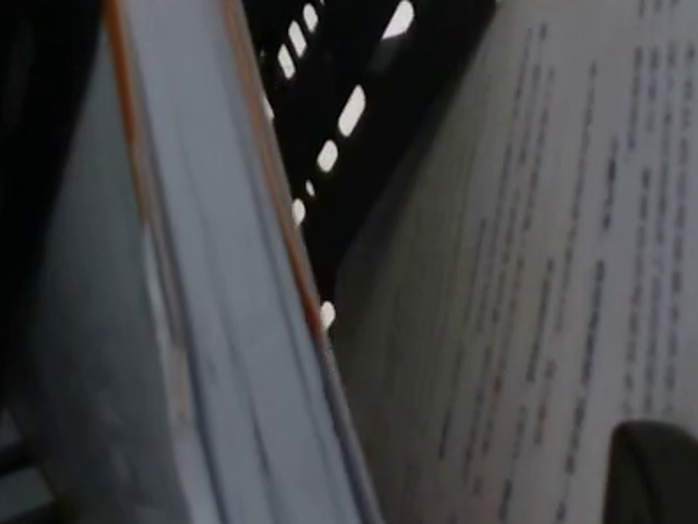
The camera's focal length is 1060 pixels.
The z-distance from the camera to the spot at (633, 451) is 0.104m.
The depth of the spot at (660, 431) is 0.107m.
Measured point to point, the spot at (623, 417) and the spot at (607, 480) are 0.009m apart.
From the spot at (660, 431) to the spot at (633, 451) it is 0.005m.
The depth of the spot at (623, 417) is 0.120m.
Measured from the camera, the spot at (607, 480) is 0.114m away.
